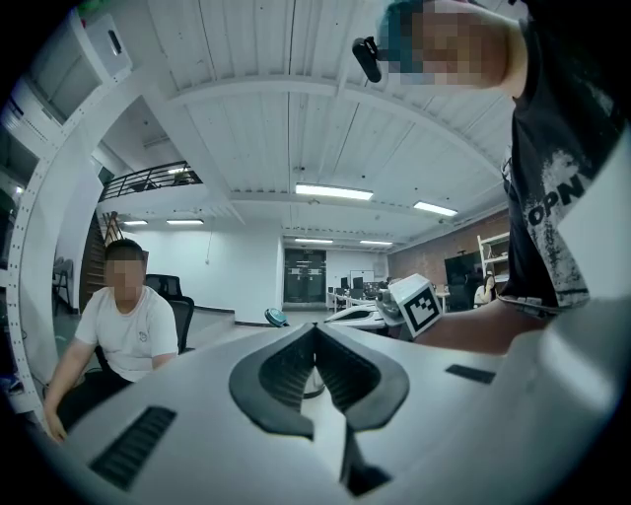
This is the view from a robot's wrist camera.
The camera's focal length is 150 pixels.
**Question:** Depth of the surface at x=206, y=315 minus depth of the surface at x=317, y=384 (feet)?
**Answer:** Approximately 8.3 ft.

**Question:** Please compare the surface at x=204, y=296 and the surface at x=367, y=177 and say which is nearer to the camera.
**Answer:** The surface at x=367, y=177.

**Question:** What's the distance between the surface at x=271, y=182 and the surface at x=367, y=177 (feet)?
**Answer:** Approximately 5.6 ft.

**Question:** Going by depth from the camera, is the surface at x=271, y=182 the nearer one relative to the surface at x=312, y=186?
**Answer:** No.

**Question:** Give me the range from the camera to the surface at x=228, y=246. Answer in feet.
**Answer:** Approximately 12.2 ft.

